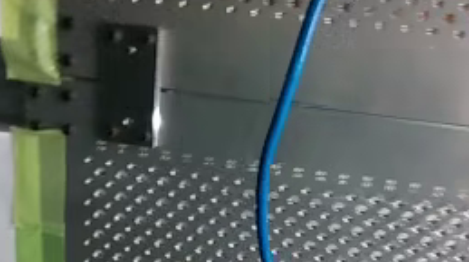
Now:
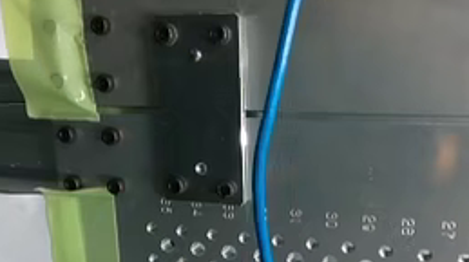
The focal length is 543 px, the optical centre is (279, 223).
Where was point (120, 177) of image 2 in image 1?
[71, 123]
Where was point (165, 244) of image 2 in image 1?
[98, 172]
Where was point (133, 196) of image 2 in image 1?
[78, 136]
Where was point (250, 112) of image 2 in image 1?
[164, 89]
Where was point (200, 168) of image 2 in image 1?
[127, 122]
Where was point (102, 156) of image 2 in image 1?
[59, 108]
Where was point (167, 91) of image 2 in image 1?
[109, 70]
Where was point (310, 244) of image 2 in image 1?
[195, 176]
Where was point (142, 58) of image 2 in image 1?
[94, 48]
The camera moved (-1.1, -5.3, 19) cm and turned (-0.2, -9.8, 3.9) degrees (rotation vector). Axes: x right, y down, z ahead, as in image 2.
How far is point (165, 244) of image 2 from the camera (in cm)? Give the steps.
In image 1: (98, 172)
Lens distortion: small
Corrected for the turn = (98, 172) rotated by (0.2, 9.8, -3.9) degrees = (194, 181)
Shift in y = 181 - 244 = -63 px
Pixels from centre = 181 - 223 = -42 px
Depth = (focal length * move down - pixels from centre * move ahead) / shift = (543 * (-5.3) - (-42) * 19) / (-63) = (-2877.9 - (-798)) / (-63) = -2079.9 / (-63) = 33.0 cm
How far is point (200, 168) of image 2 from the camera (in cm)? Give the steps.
In image 1: (127, 122)
Lens distortion: small
Corrected for the turn = (127, 122) rotated by (0.2, 9.8, -3.9) degrees = (217, 131)
Shift in y = 131 - 168 = -37 px
Pixels from centre = 131 - 223 = -92 px
Depth = (focal length * move down - pixels from centre * move ahead) / shift = (543 * (-5.3) - (-92) * 19) / (-37) = (-2877.9 - (-1748)) / (-37) = -1129.9 / (-37) = 30.5 cm
